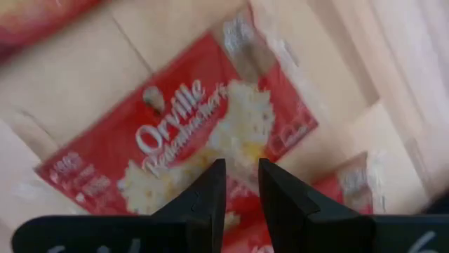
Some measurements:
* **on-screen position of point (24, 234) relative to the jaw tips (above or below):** below
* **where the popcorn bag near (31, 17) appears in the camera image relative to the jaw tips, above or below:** above
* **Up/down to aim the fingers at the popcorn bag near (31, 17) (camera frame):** up
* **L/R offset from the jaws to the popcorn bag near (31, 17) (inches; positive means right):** -4.6
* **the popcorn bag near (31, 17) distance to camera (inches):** 4.9
